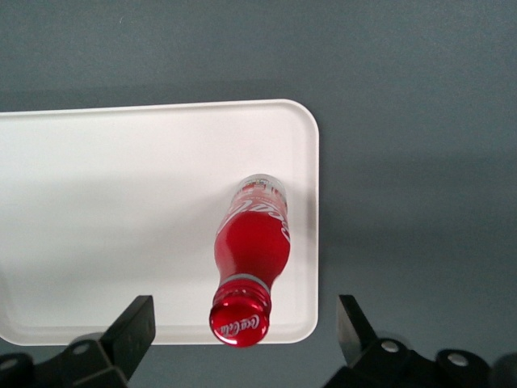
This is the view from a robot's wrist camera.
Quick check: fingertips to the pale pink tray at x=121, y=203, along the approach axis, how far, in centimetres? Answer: 16.9
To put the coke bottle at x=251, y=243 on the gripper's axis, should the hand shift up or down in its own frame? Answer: up
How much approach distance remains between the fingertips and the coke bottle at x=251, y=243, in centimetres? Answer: 3.2
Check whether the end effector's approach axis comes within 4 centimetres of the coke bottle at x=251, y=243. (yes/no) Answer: Yes.
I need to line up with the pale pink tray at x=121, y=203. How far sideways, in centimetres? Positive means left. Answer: 13.7
